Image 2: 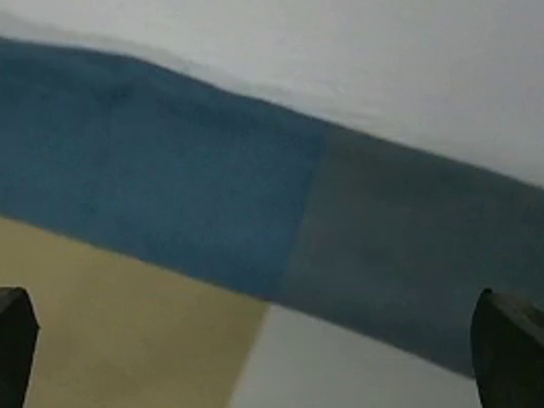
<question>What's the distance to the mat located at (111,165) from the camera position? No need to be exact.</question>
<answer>roughly 283 millimetres</answer>
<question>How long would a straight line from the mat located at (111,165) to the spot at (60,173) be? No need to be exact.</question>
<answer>roughly 19 millimetres</answer>
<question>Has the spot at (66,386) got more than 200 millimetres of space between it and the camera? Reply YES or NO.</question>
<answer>YES</answer>
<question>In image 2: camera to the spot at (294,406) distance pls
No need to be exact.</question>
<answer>roughly 273 millimetres</answer>
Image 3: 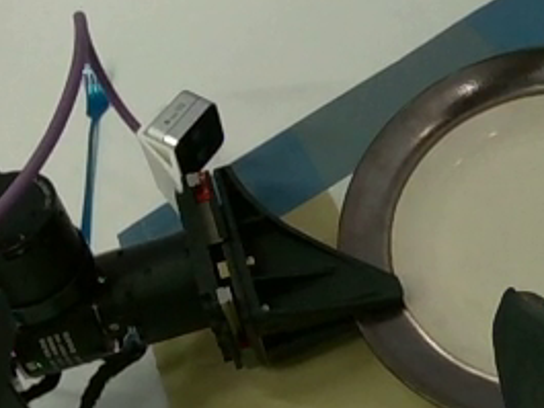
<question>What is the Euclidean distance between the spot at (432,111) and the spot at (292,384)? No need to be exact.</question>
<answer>roughly 182 millimetres</answer>
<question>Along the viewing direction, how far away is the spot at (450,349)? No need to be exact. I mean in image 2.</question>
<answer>roughly 268 millimetres</answer>
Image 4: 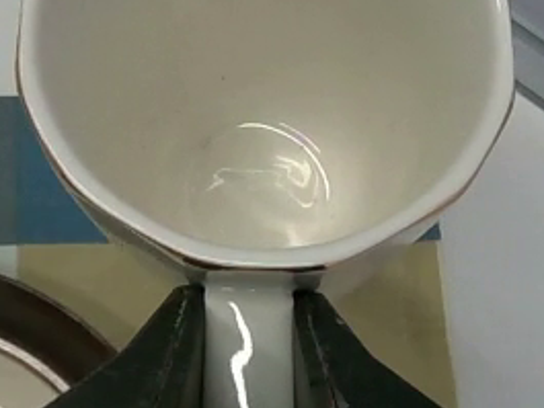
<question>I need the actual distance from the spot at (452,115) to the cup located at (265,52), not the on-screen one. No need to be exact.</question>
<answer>roughly 47 millimetres</answer>
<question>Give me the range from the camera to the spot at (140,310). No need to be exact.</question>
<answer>roughly 334 millimetres</answer>
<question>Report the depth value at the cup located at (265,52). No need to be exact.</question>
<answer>roughly 173 millimetres</answer>
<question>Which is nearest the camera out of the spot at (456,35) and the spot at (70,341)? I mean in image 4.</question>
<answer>the spot at (456,35)</answer>
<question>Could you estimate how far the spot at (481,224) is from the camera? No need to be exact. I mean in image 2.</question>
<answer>roughly 270 millimetres</answer>
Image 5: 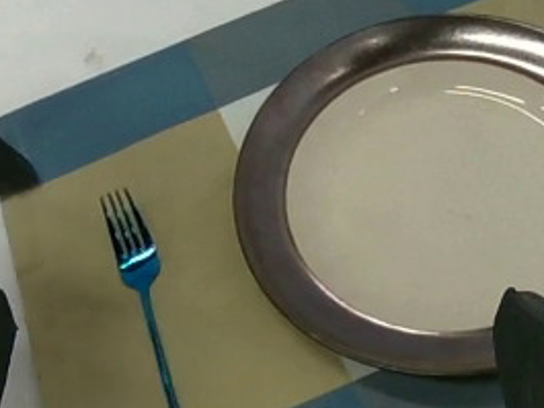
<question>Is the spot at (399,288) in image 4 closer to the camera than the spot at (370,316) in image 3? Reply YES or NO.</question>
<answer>YES</answer>
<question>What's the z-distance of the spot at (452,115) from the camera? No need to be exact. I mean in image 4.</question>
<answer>roughly 144 millimetres</answer>
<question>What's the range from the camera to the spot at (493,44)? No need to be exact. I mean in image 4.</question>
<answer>roughly 136 millimetres</answer>
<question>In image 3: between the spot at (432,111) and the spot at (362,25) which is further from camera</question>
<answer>the spot at (362,25)</answer>
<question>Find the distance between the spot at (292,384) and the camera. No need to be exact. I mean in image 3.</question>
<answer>roughly 464 millimetres</answer>
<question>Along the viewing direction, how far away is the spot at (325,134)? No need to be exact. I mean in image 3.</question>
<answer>roughly 553 millimetres</answer>
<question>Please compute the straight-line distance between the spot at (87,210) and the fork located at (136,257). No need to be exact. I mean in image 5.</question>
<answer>roughly 51 millimetres</answer>
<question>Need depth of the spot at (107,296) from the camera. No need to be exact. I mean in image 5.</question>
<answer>roughly 453 millimetres</answer>
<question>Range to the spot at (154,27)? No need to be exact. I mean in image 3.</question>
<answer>roughly 715 millimetres</answer>
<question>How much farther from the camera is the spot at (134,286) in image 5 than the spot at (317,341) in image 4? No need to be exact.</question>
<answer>339 millimetres</answer>
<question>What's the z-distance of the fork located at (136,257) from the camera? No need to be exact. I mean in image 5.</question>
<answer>roughly 460 millimetres</answer>
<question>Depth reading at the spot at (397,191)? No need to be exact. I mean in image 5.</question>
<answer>roughly 449 millimetres</answer>
